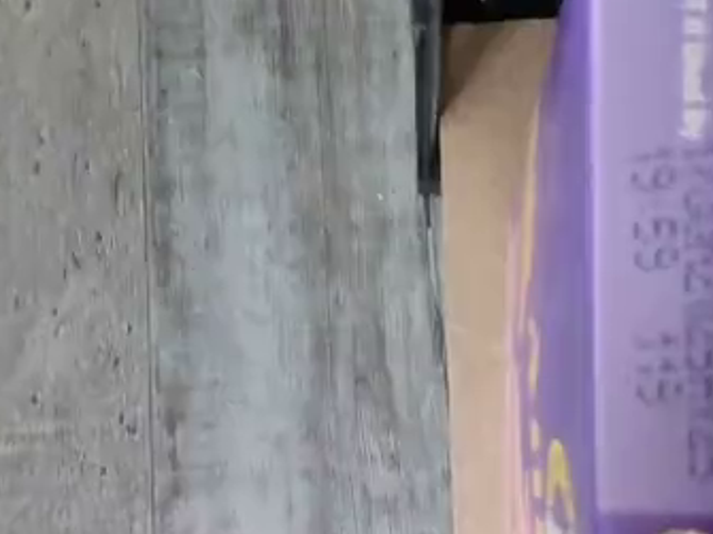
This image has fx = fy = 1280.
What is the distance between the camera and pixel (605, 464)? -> 4.7 inches.
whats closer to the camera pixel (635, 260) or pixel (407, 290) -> Pixel (635, 260).
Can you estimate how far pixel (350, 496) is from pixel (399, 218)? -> 3.4 inches.
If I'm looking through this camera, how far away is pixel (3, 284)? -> 15.7 inches.
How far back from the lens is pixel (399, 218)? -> 15.7 inches.
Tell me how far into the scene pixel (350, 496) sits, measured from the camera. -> 15.3 inches.
